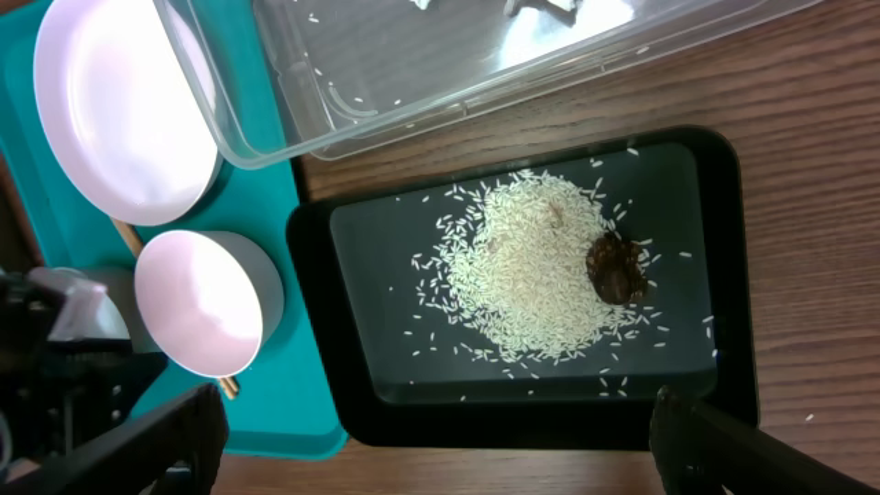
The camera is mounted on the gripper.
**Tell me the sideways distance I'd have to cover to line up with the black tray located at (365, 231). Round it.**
2 in to the left.

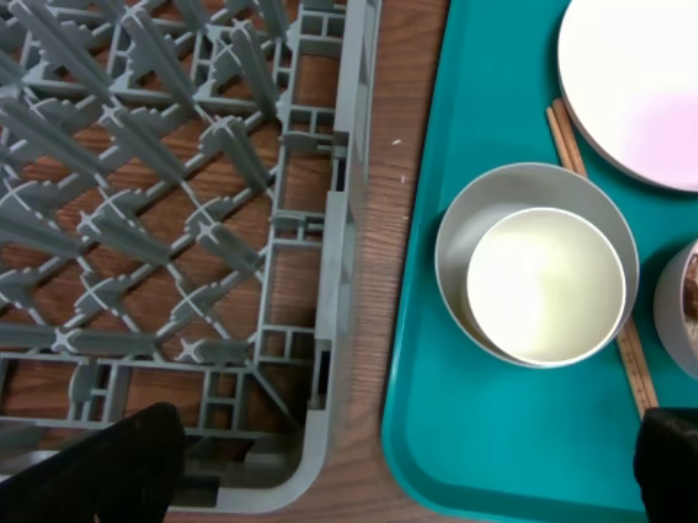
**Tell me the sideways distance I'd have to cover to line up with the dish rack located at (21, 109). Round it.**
7 in to the left.

